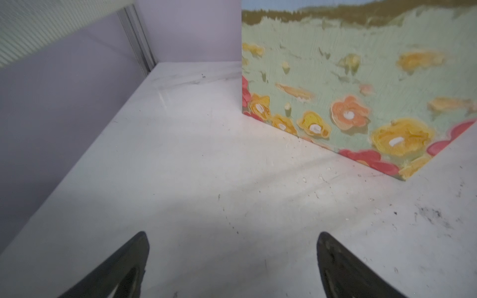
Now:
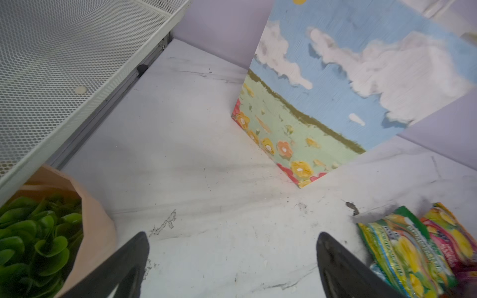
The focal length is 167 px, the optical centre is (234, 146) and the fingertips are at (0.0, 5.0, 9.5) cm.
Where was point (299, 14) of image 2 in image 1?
out of view
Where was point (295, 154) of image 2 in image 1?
[377, 113]
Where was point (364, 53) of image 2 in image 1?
out of view
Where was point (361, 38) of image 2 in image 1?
out of view
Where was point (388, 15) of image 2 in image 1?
out of view
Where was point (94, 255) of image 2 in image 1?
out of view
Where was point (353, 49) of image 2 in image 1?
out of view
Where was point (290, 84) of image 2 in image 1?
out of view
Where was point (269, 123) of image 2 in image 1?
[304, 79]
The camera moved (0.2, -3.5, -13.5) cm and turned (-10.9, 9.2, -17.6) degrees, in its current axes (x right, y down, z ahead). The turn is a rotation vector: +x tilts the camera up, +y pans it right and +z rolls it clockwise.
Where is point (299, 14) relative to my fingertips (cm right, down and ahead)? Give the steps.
Same point in image 1: out of view, so can't triangulate
Estimated depth ≈ 18.9 cm
Right of the camera ≈ 7.4 cm
Down from the camera ≈ -14.0 cm
Offset = (right, down, depth) - fingertips = (7.4, -14.0, 18.9) - (0.0, 5.0, 9.5) = (7.4, -19.0, 9.4) cm
Between the fingers? no
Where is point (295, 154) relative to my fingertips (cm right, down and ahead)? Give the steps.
Same point in image 1: (377, 113)
Lens distortion: small
Corrected for the turn = (377, 113) rotated by (10.9, -9.2, 17.6) degrees = (347, 123)
Parallax in x = 347 - 295 = 52 px
Pixels from centre = 347 - 234 = 113 px
Depth = (focal length * move right - pixels from centre * move ahead) / parallax = (167 * 0.2 - 113 * (-13.5)) / 52 = (33.4 - (-1525.5)) / 52 = 1558.9 / 52 = 30.0 cm
Right of the camera = (x - centre x) * depth / focal length = (295 - 234) * 30.0 / 167 = 11.0 cm
Down from the camera = (y - centre y) * depth / focal length = (154 - 146) * 30.0 / 167 = 1.4 cm
Offset = (right, down, depth) - fingertips = (11.0, 1.4, 30.0) - (0.0, 5.0, 9.5) = (11.0, -3.6, 20.5) cm
Between the fingers? no
